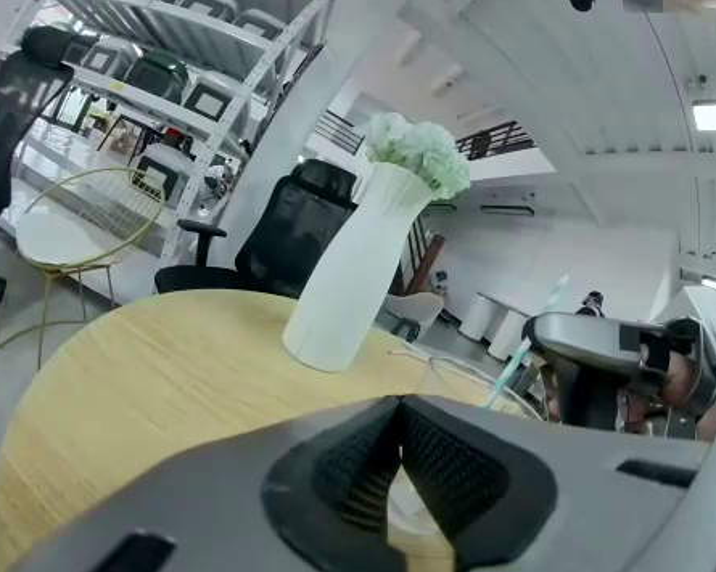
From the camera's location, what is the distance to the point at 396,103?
214.14 inches

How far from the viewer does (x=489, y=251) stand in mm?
4168

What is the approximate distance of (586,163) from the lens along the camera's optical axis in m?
1.734

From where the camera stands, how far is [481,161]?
353.1 cm

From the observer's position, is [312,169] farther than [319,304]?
Yes

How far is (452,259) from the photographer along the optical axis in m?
4.969

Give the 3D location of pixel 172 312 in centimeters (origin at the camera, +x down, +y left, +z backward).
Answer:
(2.8, 19.2, -22.7)

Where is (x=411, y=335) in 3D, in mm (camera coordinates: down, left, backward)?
(258, -272, -1229)

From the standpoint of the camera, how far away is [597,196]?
6.871 ft

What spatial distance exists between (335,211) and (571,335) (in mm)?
1132

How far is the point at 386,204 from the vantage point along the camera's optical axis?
0.250 metres

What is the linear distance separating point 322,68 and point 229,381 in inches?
68.83

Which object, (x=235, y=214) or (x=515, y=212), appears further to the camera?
(x=515, y=212)

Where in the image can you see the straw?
(506, 375)

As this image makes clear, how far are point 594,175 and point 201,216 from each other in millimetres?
3686

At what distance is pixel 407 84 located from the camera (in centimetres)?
516.9

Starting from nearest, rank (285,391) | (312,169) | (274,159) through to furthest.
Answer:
(285,391)
(312,169)
(274,159)

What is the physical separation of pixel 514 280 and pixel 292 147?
378.3cm
